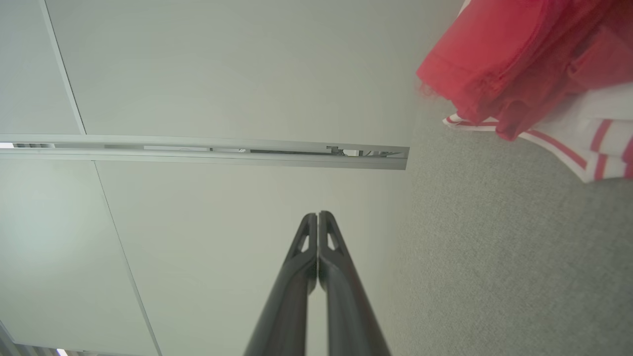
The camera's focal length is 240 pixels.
| depth of the point at 424,246 | 31.4 centimeters |
| the point at 113,290 range from camera | 90.6 centimeters |
| camera range to the point at 190,156 | 73.5 centimeters |
